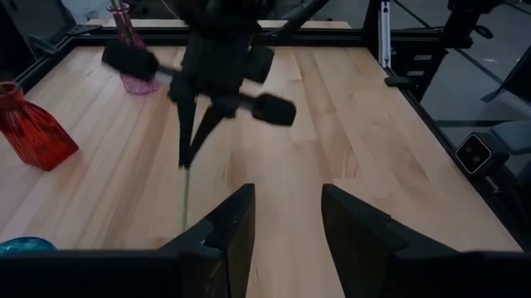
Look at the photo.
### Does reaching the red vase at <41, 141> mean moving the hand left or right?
left

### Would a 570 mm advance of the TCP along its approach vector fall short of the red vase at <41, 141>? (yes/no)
no

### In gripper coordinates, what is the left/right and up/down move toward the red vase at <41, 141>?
312 mm left; 54 mm down

